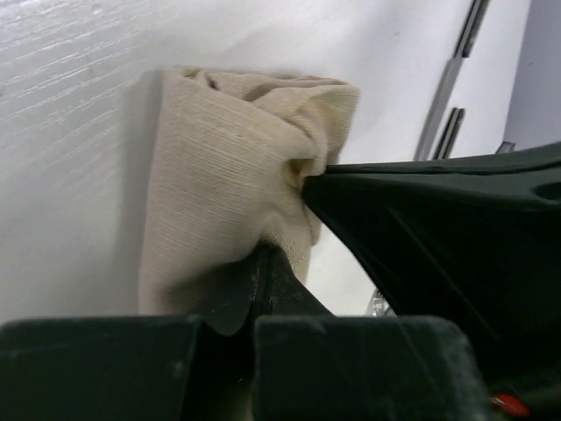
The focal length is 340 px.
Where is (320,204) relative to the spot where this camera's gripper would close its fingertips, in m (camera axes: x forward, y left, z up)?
(-0.022, -0.020, 0.020)

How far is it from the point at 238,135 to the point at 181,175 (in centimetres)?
2.0

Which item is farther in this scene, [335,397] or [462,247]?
[462,247]

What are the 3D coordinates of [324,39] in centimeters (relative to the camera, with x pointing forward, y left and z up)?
(15.0, -1.8, 7.8)

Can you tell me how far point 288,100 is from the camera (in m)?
0.108

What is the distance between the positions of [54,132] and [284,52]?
0.288 ft

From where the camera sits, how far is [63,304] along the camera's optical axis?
0.103 m

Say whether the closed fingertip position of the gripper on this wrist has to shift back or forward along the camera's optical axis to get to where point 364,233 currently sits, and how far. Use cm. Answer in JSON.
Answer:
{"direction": "back", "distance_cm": 2.8}

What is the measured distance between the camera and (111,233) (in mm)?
107

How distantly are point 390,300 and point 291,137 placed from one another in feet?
0.218

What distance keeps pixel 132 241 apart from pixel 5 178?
40 millimetres

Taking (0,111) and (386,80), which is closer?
(0,111)

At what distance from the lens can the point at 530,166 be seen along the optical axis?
9.4 centimetres

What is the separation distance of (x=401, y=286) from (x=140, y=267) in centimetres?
9.0

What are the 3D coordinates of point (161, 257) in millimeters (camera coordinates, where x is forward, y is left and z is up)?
(106, 38, -13)

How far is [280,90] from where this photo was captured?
11.0cm

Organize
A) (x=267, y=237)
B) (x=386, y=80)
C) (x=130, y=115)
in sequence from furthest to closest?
(x=386, y=80), (x=267, y=237), (x=130, y=115)

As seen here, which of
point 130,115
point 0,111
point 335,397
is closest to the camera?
point 335,397

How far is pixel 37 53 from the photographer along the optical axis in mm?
80

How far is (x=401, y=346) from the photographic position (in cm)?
3.2

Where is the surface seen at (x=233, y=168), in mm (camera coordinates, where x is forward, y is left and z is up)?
(99, 14, 13)

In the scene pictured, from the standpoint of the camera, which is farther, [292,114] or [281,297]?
[292,114]

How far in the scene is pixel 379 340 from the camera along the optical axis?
3.2 cm

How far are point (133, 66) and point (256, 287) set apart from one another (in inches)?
2.80

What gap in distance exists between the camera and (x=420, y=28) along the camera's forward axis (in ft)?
0.684

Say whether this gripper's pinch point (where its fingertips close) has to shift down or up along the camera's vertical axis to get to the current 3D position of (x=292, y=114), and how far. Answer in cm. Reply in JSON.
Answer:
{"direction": "up", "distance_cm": 4.8}

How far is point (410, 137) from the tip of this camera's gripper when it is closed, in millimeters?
157
